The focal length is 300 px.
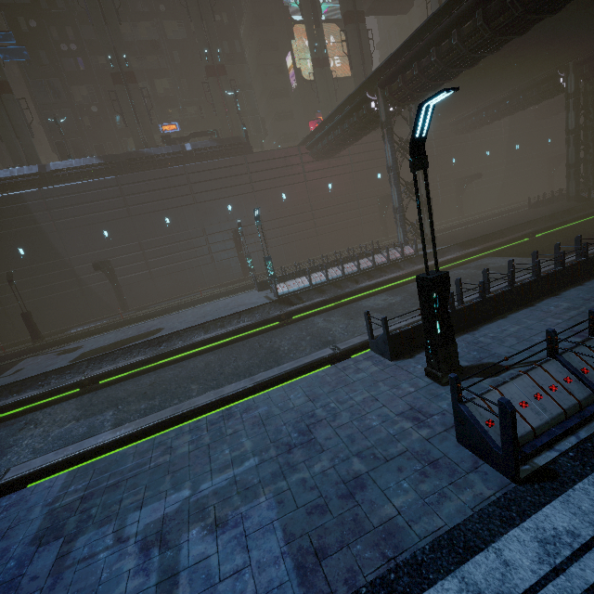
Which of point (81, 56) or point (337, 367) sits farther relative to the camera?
point (81, 56)

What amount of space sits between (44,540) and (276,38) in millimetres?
54694

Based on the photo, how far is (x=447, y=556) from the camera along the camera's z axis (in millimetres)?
3549

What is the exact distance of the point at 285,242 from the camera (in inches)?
1297

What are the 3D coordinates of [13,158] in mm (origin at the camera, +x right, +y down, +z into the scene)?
(-26388, -12913, 27641)

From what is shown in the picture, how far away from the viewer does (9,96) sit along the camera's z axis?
2689 cm

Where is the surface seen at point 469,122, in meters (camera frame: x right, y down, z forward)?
(20.54, -20.76, 35.44)

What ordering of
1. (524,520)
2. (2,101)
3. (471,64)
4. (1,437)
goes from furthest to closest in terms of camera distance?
(2,101) → (471,64) → (1,437) → (524,520)

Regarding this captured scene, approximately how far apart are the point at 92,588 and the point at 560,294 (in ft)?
44.0

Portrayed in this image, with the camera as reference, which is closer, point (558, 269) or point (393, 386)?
point (393, 386)

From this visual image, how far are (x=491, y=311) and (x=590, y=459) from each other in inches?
218

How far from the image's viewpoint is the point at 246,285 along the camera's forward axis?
26219mm

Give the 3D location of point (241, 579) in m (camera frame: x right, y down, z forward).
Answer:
(-0.71, 3.64, 3.82)

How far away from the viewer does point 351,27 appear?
28703 millimetres

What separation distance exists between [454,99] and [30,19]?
43638 mm

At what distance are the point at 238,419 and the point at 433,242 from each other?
5984mm

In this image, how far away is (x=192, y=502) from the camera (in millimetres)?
5160

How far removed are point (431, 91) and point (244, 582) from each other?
79.2 ft

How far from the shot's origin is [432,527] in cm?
389

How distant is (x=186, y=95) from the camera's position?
3738 cm

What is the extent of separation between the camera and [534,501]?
391 cm

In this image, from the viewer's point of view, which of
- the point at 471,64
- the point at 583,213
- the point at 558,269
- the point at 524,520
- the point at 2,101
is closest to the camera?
the point at 524,520

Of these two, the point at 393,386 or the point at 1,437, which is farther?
the point at 1,437
